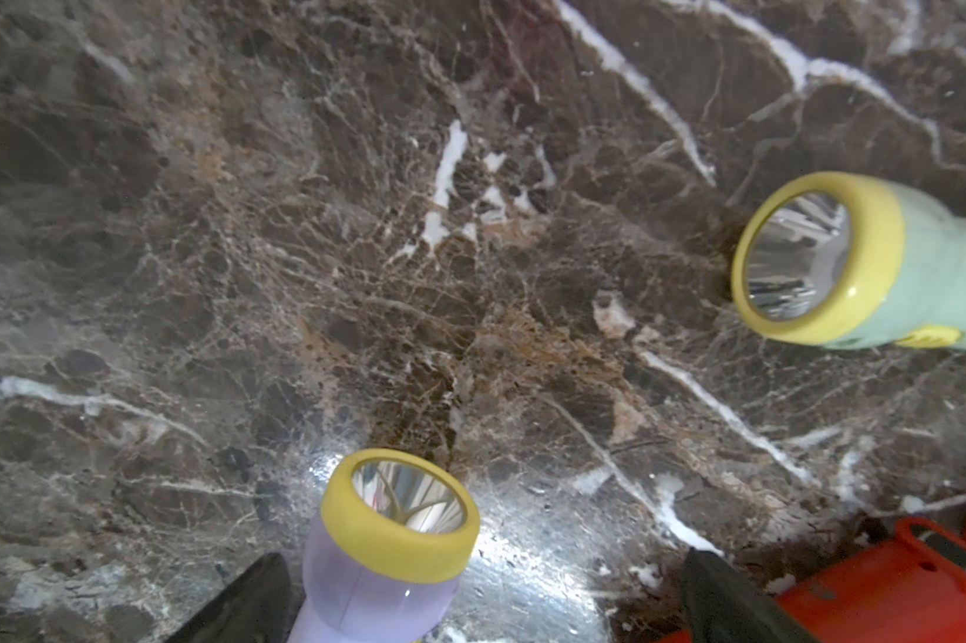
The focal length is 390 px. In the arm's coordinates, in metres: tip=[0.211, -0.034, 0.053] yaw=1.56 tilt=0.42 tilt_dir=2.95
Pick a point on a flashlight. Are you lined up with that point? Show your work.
Flashlight: pixel (859, 267)
Going straight down, the gripper lands at: (479, 544)
Error right in the picture ≈ 0.096 m
Error up in the picture ≈ 0.070 m
Picture right, in the arm's axes = (cos(yaw), sin(yaw)) = (cos(1.56), sin(1.56)) = (0.011, 1.000)
Picture up, in the arm's axes = (-sin(yaw), cos(yaw)) = (-1.000, 0.011)
Move = error right × picture right + error up × picture up = 0.096 × (0.011, 1.000) + 0.070 × (-1.000, 0.011) = (-0.069, 0.097) m
Target = tip + move = (0.211, -0.034) + (-0.069, 0.097) = (0.142, 0.063) m
Distance to move = √((-0.069)² + 0.097²) = 0.119 m
Lined up (within 0.02 m)? 0.119 ≥ 0.02, so no
